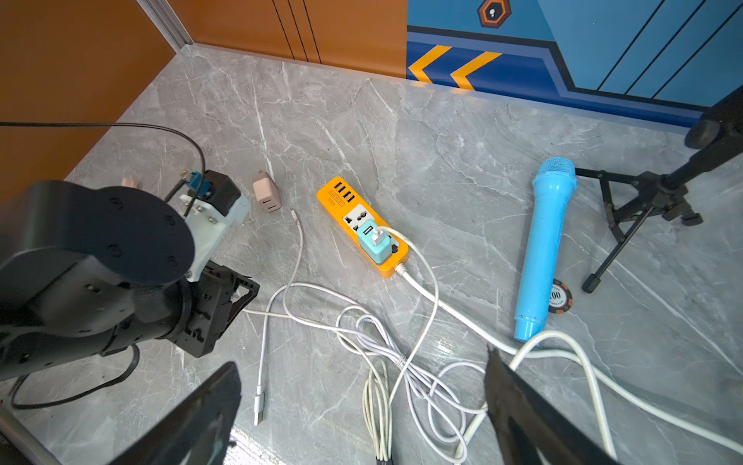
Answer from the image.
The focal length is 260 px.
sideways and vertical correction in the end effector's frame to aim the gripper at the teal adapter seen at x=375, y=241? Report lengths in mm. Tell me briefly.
Move 11 mm right and 58 mm down.
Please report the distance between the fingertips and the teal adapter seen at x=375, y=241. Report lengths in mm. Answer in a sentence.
Distance from the claw tips to the teal adapter seen at x=375, y=241 is estimated at 204 mm.
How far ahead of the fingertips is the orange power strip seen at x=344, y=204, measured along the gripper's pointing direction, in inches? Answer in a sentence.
Along the gripper's pointing direction, the orange power strip seen at x=344, y=204 lies ahead of the fingertips by 11.6 in.
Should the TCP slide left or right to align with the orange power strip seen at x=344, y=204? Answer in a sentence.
The orange power strip seen at x=344, y=204 lies to the gripper's left.
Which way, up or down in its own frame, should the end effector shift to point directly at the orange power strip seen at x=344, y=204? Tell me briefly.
It's down.
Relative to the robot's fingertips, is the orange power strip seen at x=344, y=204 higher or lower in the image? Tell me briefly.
In the image, the orange power strip seen at x=344, y=204 appears higher than the robot's fingertips.
